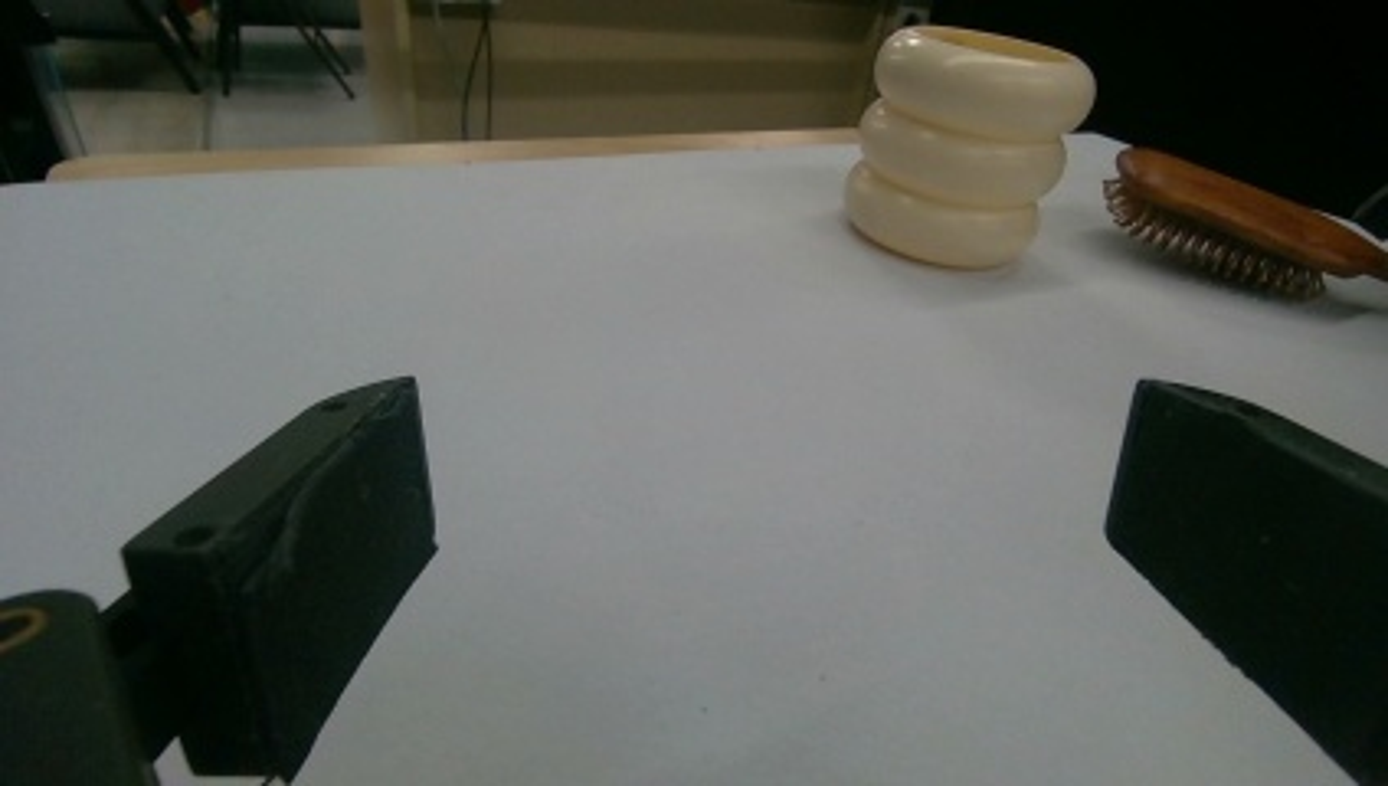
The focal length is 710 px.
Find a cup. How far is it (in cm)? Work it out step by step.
Position in the image: (970, 145)
Opposite edges: (863, 123), (1063, 173)
Span in pixels = sqrt((1063 - 863)^2 + (173 - 123)^2) = 206 px
Physical span: about 9.9 cm
Distance from the camera = focal length * physical span / span in pixels = 710 * 9.9 / 206 = 34.1 cm
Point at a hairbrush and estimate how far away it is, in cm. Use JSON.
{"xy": [1235, 224], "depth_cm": 36.8}
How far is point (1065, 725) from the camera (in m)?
0.161
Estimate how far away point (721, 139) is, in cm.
57.9
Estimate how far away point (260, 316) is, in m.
0.255
